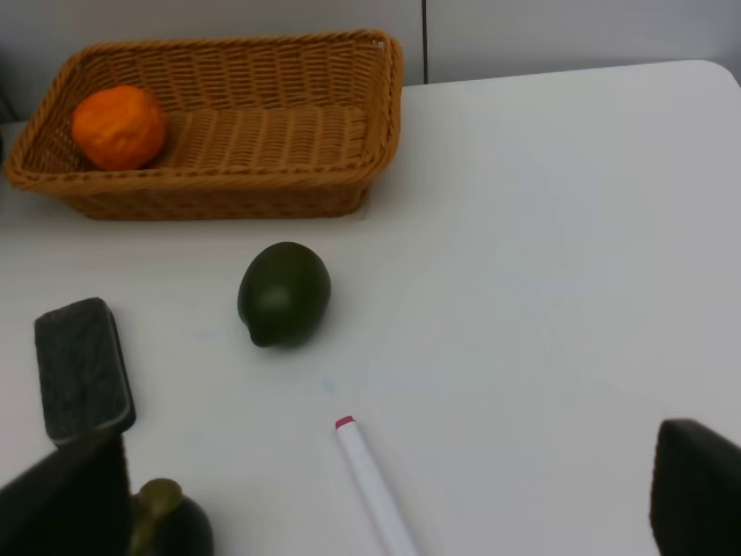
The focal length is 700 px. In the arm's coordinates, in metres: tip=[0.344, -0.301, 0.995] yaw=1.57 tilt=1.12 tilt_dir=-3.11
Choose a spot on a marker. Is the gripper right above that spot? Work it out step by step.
Marker: pixel (376, 488)
Going straight down, the gripper lands: below the image
Error right in the image ≈ -0.009 m
Error up in the image ≈ 0.113 m
Image right, in the arm's axes = (cos(yaw), sin(yaw)) = (cos(1.57), sin(1.57)) = (0.001, 1.000)
Image up, in the arm's axes = (-sin(yaw), cos(yaw)) = (-1.000, 0.001)
Move = error right × image right + error up × image up = -0.009 × (0.001, 1.000) + 0.113 × (-1.000, 0.001) = (-0.113, -0.009) m
Target = tip + move = (0.344, -0.301) + (-0.113, -0.009) = (0.231, -0.310) m
Length of the move = √((-0.113)² + (-0.009)²) = 0.113 m
Lined up (within 0.02 m)? 0.113 ≥ 0.02, so no
